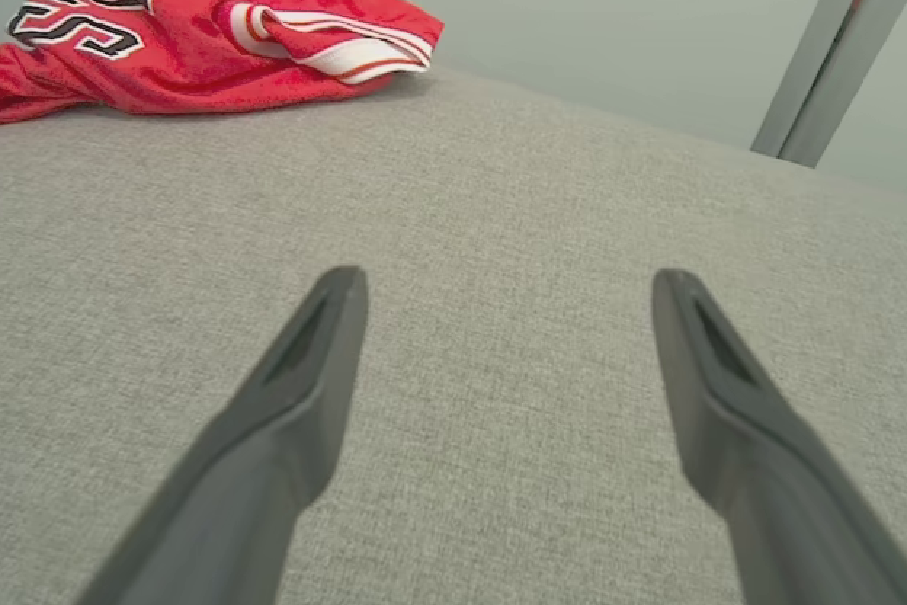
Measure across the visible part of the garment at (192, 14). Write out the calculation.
Real span ≈ 21.0 cm
Opposite edges: (9, 24), (408, 3)
Apparent span = sqrt((408 - 9)^2 + (24 - 3)^2) = 400 px
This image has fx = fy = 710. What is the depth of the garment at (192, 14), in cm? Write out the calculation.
Distance = focal length * real span / apparent span = 710 * 21.0 / 400 = 37.3 cm
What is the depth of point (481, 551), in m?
0.196
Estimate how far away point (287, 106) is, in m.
0.376
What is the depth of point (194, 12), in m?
0.337
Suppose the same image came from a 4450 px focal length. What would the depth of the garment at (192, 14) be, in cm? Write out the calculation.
Distance = focal length * real span / apparent span = 4450 * 21.0 / 400 = 233.6 cm
